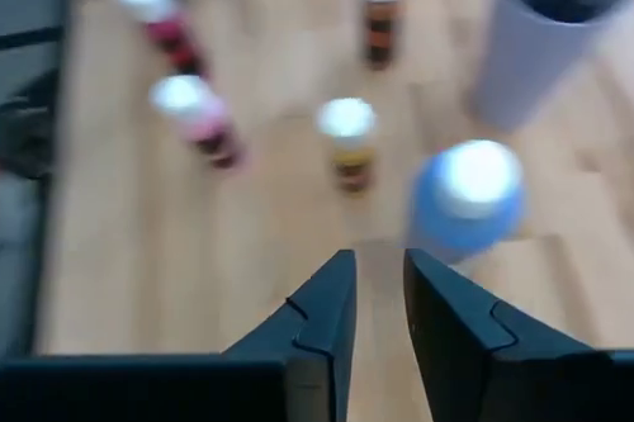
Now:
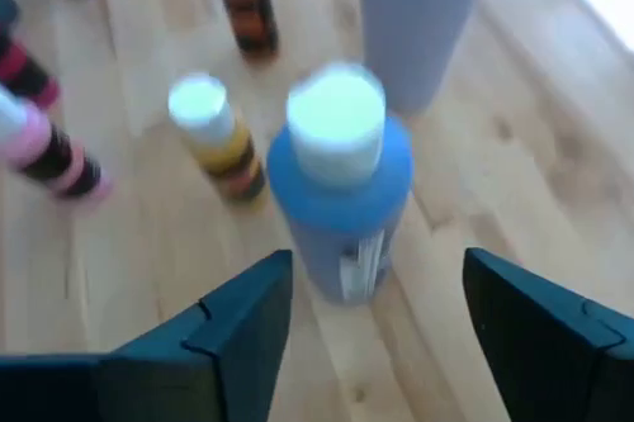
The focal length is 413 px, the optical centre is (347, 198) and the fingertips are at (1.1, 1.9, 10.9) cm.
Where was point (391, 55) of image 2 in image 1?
[500, 86]
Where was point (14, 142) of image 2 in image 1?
[200, 126]
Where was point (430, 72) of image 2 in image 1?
[531, 104]
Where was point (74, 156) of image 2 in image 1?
[233, 137]
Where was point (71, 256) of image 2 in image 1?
[214, 215]
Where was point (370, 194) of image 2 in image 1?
[484, 227]
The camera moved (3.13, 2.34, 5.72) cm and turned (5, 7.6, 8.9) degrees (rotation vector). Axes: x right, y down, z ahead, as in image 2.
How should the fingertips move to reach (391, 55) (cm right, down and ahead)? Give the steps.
In image 1: (500, 86)
Lens distortion: small
With the camera's turn undone = (500, 86) rotated by (-5, -7.6, -8.9) degrees = (423, 110)
Parallax in y = 110 - 55 = 55 px
Pixels from centre = 110 - 198 = -88 px
Depth = (focal length · move down - pixels from centre · move ahead) / parallax = (413 · 2.34 - (-88) · 5.72) / 55 = (966.42 - (-503.36)) / 55 = 1469.78 / 55 = 26.7 cm
Right of the camera ≈ 2.8 cm
Down from the camera ≈ -9.4 cm
From the fingertips = (right, down, depth) - fingertips = (2.8, -9.4, 26.7) - (1.1, 1.9, 10.9) = (1.7, -11.3, 15.8) cm
If I closed now, would that point be between the fingertips? no
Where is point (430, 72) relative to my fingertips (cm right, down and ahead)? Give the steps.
In image 1: (531, 104)
Lens distortion: small
With the camera's turn undone = (531, 104) rotated by (-5, -7.6, -8.9) degrees = (454, 123)
Parallax in y = 123 - 72 = 51 px
Pixels from centre = 123 - 198 = -75 px
Depth = (focal length · move down - pixels from centre · move ahead) / parallax = (413 · 2.34 - (-75) · 5.72) / 51 = (966.42 - (-429)) / 51 = 1395.42 / 51 = 27.4 cm
Right of the camera = (x - centre x) · depth / focal length = (430 - 347) · 27.4 / 413 = 5.5 cm
Down from the camera = (y - centre y) · depth / focal length = (72 - 198) · 27.4 / 413 = -8.4 cm
From the fingertips = (right, down, depth) - fingertips = (5.5, -8.4, 27.4) - (1.1, 1.9, 10.9) = (4.4, -10.3, 16.5) cm
If I closed now, would that point be between the fingertips? no
